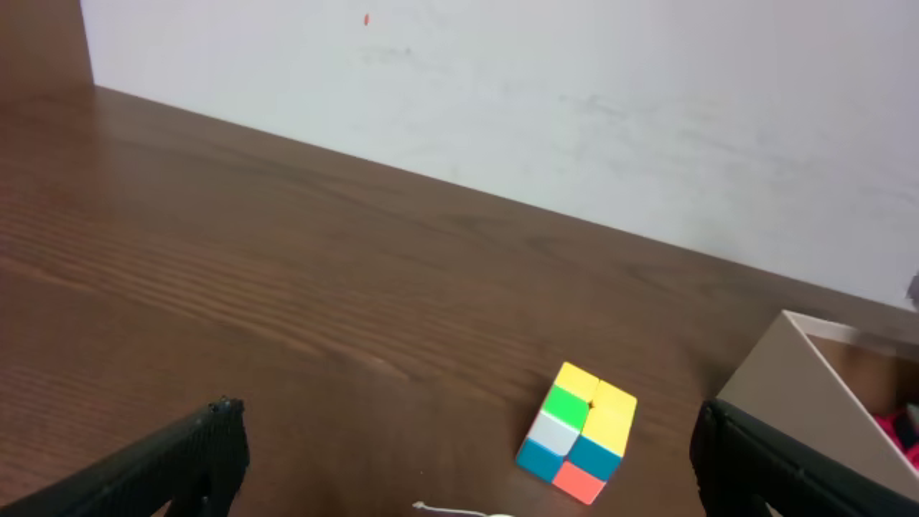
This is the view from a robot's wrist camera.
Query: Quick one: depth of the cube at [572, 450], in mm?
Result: 260 millimetres
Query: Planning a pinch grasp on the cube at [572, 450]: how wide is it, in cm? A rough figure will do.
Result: 5 centimetres
